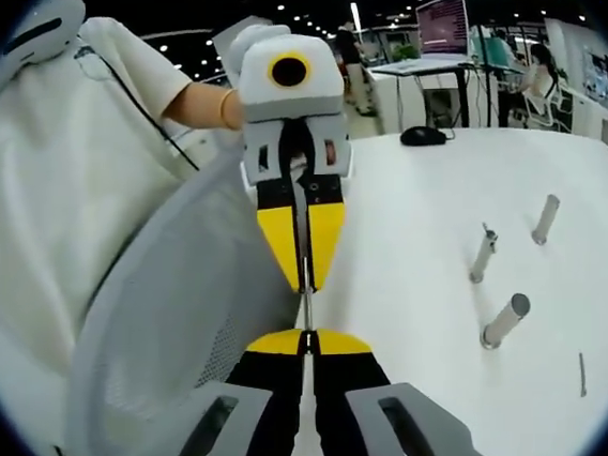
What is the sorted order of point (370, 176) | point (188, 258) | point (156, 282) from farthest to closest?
point (370, 176) > point (188, 258) > point (156, 282)

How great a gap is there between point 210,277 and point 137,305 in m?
0.086

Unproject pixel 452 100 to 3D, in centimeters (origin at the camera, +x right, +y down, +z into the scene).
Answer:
(145.7, -126.0, 161.2)

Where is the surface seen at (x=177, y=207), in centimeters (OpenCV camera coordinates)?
(-13.4, -2.2, 21.4)

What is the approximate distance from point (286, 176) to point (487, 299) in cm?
22.2

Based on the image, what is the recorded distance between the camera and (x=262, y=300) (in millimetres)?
261

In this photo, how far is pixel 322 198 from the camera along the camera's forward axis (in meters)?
0.128

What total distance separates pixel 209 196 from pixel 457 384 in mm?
314

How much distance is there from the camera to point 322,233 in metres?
0.118

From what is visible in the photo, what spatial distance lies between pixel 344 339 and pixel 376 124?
3232 millimetres

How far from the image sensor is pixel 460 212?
10.23 inches

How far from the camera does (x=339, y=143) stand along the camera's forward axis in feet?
0.481

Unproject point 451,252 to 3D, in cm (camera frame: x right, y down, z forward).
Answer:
(17.1, 2.8, 22.3)

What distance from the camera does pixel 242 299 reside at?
24.4 centimetres

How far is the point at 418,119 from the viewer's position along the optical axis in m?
1.690

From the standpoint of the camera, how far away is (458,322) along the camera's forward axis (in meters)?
0.162

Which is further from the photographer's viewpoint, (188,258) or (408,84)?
(408,84)

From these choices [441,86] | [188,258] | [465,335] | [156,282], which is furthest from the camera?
[441,86]

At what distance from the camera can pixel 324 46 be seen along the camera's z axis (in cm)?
11.0

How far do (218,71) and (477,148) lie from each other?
5824mm

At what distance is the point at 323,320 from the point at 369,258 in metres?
0.092

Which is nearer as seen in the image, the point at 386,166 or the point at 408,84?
the point at 386,166

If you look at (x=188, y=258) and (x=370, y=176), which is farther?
(x=370, y=176)
